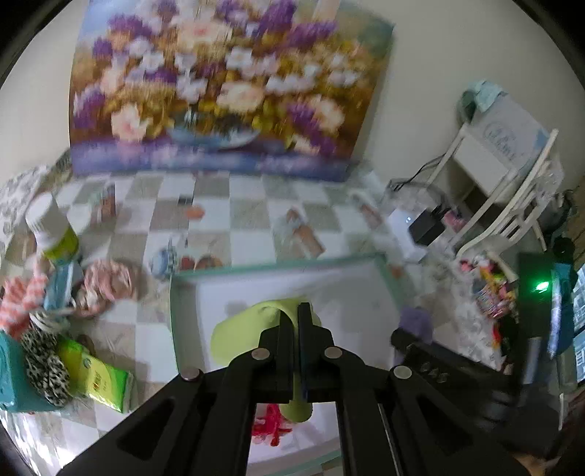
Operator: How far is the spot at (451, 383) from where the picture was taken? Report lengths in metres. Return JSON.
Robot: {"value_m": 0.081}
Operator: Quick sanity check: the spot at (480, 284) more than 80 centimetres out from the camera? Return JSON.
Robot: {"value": false}
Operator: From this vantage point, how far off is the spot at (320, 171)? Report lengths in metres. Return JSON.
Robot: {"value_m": 0.438}
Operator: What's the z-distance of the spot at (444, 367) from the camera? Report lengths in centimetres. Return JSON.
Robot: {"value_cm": 9.1}
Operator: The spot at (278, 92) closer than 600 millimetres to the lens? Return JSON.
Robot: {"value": true}
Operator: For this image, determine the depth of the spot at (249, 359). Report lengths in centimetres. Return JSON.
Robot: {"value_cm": 7.5}
